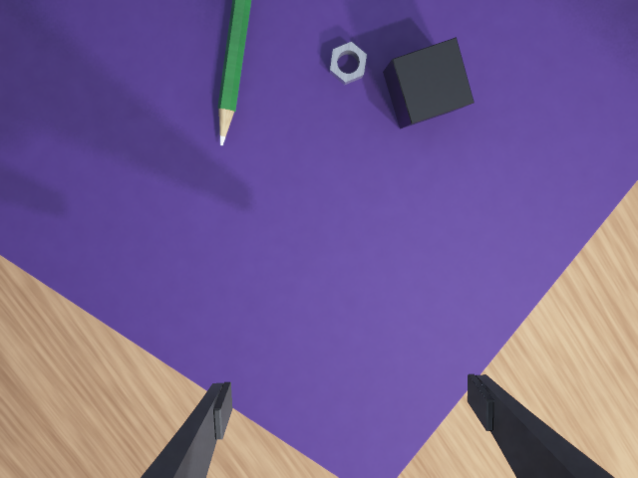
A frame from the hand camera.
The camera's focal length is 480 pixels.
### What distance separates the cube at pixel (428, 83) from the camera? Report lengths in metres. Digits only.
0.250

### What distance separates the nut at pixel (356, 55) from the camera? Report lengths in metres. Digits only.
0.273

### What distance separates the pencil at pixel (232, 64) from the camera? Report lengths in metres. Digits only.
0.271

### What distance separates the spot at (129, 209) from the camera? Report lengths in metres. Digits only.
0.292

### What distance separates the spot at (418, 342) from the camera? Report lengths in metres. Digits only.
0.307

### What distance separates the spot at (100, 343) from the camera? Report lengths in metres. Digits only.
0.304

